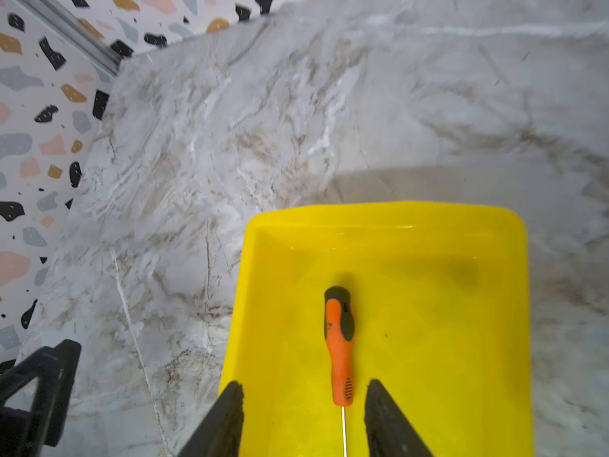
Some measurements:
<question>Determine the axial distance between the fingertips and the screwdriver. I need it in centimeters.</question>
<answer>10.8 centimetres</answer>
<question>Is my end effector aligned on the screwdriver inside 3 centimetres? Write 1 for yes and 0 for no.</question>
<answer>0</answer>
